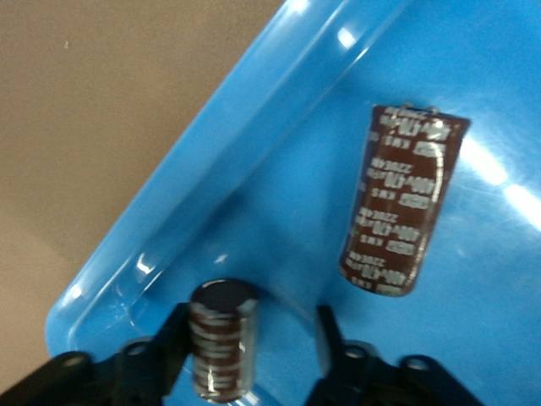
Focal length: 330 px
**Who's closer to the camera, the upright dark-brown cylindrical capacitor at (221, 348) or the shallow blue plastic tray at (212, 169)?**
the shallow blue plastic tray

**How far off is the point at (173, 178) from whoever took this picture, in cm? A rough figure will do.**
11 centimeters

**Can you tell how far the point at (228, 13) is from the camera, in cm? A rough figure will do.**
12 centimeters

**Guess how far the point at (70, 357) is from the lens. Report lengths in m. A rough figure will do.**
0.11 meters

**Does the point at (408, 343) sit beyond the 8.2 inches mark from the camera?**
no

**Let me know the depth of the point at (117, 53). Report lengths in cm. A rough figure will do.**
13 centimeters

